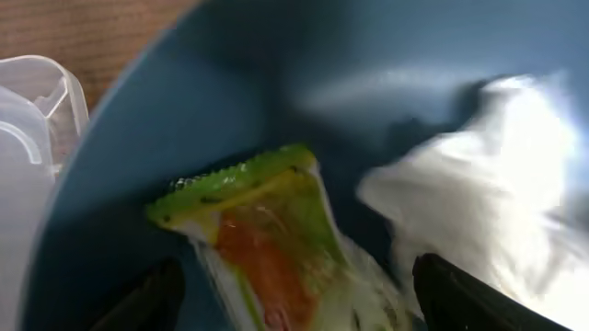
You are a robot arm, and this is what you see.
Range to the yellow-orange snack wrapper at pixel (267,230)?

9.4cm

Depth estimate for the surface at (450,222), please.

10.0cm

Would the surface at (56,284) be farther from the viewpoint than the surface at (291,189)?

No

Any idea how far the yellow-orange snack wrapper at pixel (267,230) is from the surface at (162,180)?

3.5cm

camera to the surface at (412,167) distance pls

10.4cm

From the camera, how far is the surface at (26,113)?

12.1cm

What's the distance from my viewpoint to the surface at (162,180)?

8.9cm

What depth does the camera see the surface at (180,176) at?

9.2cm

